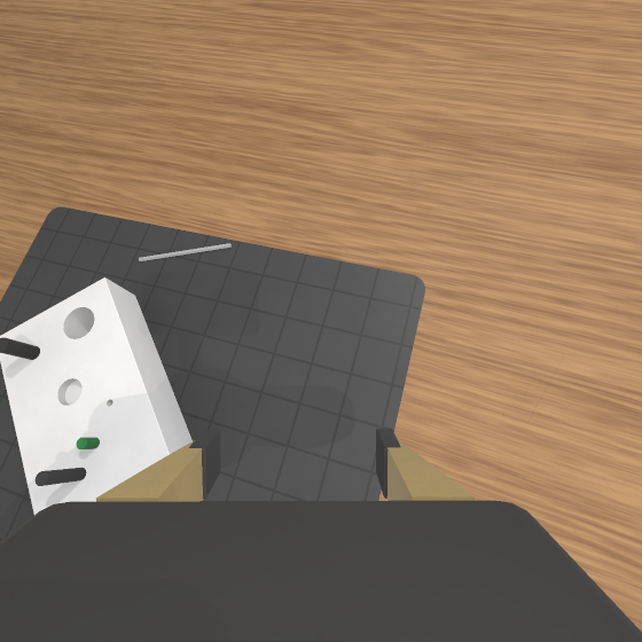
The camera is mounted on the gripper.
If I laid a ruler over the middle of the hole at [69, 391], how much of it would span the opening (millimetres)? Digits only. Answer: 17
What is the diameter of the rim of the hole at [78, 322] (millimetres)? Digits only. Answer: 23
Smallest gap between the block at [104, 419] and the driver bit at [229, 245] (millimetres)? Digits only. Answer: 29
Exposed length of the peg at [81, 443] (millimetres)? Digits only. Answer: 10
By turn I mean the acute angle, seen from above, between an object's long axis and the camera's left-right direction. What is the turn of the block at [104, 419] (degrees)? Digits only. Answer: 61
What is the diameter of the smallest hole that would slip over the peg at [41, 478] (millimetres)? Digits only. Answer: 7
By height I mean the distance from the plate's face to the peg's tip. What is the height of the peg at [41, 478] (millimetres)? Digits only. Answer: 27
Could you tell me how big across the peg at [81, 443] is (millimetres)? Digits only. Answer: 7
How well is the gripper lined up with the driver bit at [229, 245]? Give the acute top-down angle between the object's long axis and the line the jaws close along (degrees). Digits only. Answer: 5
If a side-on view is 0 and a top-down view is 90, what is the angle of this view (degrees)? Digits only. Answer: 70
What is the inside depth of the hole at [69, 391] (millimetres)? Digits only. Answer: 6
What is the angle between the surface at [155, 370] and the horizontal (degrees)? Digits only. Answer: 90
